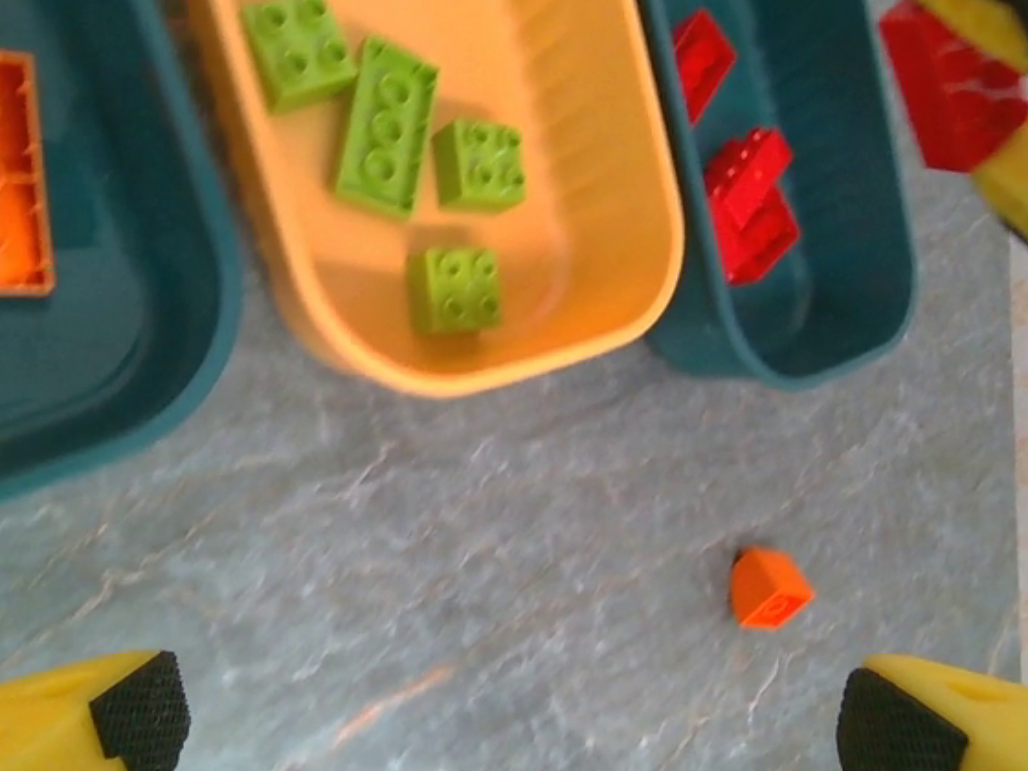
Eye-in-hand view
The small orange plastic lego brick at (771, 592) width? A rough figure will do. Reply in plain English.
Close to 4 cm.
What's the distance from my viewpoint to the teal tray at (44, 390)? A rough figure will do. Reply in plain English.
22 cm or so.
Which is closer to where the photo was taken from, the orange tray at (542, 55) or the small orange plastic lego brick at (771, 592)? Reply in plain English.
That's the orange tray.
